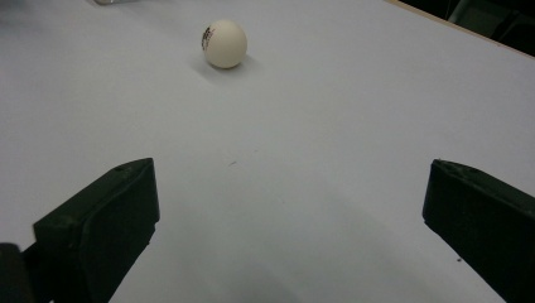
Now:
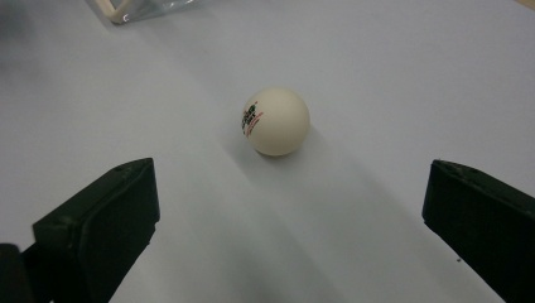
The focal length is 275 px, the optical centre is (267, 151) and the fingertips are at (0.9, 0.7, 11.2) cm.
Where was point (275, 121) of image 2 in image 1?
[224, 36]
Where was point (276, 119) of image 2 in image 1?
[225, 35]
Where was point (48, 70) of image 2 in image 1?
[48, 27]
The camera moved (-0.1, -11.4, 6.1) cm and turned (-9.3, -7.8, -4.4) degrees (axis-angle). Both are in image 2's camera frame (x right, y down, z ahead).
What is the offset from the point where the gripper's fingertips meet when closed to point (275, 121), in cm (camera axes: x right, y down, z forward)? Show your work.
Match in image 1: (224, 36)
Lens distortion: small
Corrected for the turn = (224, 36) rotated by (9.3, 7.8, 4.4) degrees = (271, -21)
Disparity in y = -21 - 121 = -142 px
Pixels from centre = -21 - 151 = -172 px
Depth = (focal length * move down - pixels from centre * move ahead) / disparity = (275 * (-11.4) - (-172) * 6.1) / (-142) = (-3135 - (-1049.2)) / (-142) = -2085.8 / (-142) = 14.7 cm
Right of the camera = (x - centre x) * depth / focal length = (275 - 267) * 14.7 / 275 = 0.4 cm
Down from the camera = (y - centre y) * depth / focal length = (121 - 151) * 14.7 / 275 = -1.6 cm
Offset = (right, down, depth) - fingertips = (0.4, -1.6, 14.7) - (0.9, 0.7, 11.2) = (-0.5, -2.3, 3.5) cm
Would closing now pinch that exact spot? no
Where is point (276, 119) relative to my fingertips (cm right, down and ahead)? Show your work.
Match in image 1: (225, 35)
Lens distortion: small
Corrected for the turn = (225, 35) rotated by (9.3, 7.8, 4.4) degrees = (272, -22)
Disparity in y = -22 - 119 = -141 px
Pixels from centre = -22 - 151 = -173 px
Depth = (focal length * move down - pixels from centre * move ahead) / disparity = (275 * (-11.4) - (-173) * 6.1) / (-141) = (-3135 - (-1055.3)) / (-141) = -2079.7 / (-141) = 14.7 cm
Right of the camera = (x - centre x) * depth / focal length = (276 - 267) * 14.7 / 275 = 0.5 cm
Down from the camera = (y - centre y) * depth / focal length = (119 - 151) * 14.7 / 275 = -1.7 cm
Offset = (right, down, depth) - fingertips = (0.5, -1.7, 14.7) - (0.9, 0.7, 11.2) = (-0.4, -2.4, 3.5) cm
Would closing now pinch that exact spot? no
